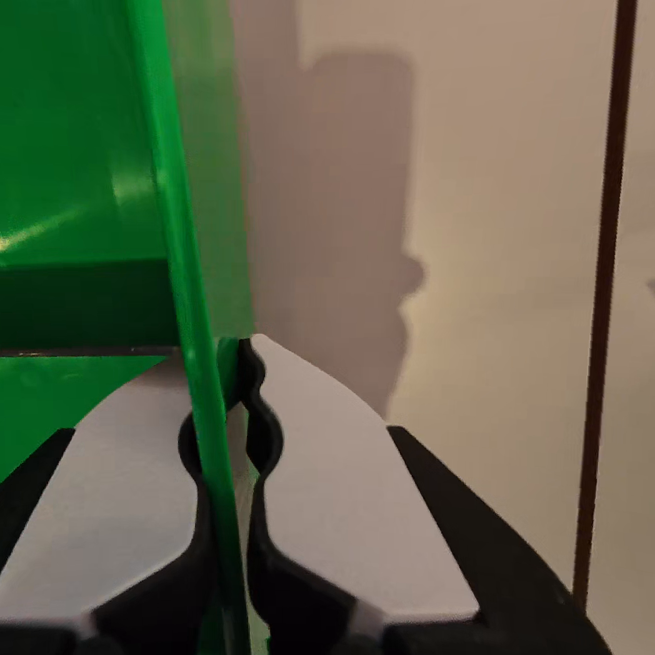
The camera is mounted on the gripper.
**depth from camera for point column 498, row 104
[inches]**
10.0 inches

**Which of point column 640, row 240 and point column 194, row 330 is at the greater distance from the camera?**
point column 640, row 240

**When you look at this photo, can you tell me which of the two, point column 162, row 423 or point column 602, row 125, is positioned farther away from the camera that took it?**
point column 602, row 125

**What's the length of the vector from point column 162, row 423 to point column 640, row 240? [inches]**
10.8 inches

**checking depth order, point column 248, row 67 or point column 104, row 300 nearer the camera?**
point column 104, row 300

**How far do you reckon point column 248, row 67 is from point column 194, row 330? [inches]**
8.3 inches

